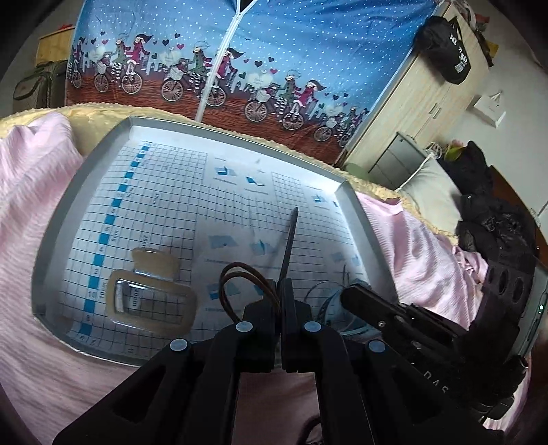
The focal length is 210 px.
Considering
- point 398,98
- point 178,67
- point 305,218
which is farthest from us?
point 398,98

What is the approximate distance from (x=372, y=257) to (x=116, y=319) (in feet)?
0.95

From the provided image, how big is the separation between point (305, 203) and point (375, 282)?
146mm

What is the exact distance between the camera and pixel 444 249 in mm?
459

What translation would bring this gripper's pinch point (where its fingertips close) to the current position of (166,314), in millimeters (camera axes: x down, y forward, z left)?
(27, 1, 80)

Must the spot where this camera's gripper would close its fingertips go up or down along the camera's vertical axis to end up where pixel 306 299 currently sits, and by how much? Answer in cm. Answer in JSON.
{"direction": "down", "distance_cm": 3.2}

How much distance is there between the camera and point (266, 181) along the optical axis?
279 mm

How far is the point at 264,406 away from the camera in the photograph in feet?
0.39

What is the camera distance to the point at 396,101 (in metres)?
0.85

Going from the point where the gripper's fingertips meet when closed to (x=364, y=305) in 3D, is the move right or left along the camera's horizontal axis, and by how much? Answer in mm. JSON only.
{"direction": "right", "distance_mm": 64}

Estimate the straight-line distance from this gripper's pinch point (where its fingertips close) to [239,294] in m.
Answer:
0.05

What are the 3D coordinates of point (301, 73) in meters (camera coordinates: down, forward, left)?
(-0.625, 0.658, -0.103)

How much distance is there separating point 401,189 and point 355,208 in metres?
0.60

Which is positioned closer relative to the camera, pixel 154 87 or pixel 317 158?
pixel 154 87

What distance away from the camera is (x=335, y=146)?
103.8 centimetres

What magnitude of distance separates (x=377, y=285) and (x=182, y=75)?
0.89m

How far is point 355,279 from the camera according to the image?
0.25 meters

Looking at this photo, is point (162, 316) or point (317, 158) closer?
point (162, 316)

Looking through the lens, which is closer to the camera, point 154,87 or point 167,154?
point 167,154

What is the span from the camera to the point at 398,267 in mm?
292

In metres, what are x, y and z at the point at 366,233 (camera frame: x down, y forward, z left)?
(0.003, 0.286, -0.133)

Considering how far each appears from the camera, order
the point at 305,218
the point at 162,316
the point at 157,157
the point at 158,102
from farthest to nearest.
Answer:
the point at 158,102, the point at 305,218, the point at 157,157, the point at 162,316

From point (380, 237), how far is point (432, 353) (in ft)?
0.83

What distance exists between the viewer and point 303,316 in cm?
9.0

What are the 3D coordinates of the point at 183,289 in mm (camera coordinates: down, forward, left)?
(37, 121, 59)

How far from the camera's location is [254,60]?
59.2cm

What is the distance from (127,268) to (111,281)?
37 millimetres
